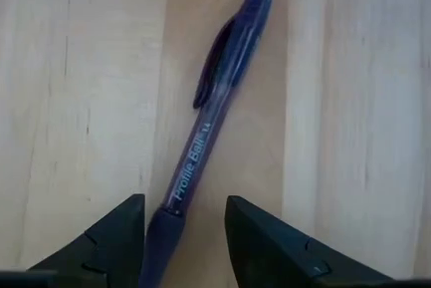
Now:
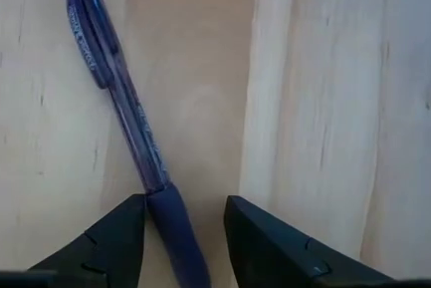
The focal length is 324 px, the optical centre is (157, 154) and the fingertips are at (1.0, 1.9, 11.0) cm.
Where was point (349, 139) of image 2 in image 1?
[394, 154]
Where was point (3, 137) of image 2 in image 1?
[53, 165]
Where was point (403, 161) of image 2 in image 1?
out of view
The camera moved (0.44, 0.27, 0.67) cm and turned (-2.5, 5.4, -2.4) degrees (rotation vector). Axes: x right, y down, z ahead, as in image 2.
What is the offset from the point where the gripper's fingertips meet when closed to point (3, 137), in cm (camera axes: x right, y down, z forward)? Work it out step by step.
In image 1: (53, 165)
Lens distortion: small, but the point shifts too little to triangulate reliably
Depth by eye ≈ 10.5 cm
Right of the camera = (x - centre x) × depth / focal length = (3 - 157) × 10.5 / 324 = -5.0 cm
Down from the camera = (y - centre y) × depth / focal length = (137 - 154) × 10.5 / 324 = -0.6 cm
Offset = (right, down, depth) - fingertips = (-5.0, -0.6, 10.5) - (1.0, 1.9, 11.0) = (-6.0, -2.5, -0.5) cm
If I closed now, would that point be between the fingertips? no
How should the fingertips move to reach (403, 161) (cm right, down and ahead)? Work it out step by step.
In image 1: out of view, so can't triangulate
Depth by eye ≈ 10.4 cm
Right of the camera = (x - centre x) × depth / focal length = (403 - 157) × 10.4 / 324 = 7.9 cm
Down from the camera = (y - centre y) × depth / focal length = (161 - 154) × 10.4 / 324 = 0.2 cm
Offset = (right, down, depth) - fingertips = (7.9, 0.2, 10.4) - (1.0, 1.9, 11.0) = (6.9, -1.7, -0.6) cm
If I closed now, would that point be between the fingertips? no
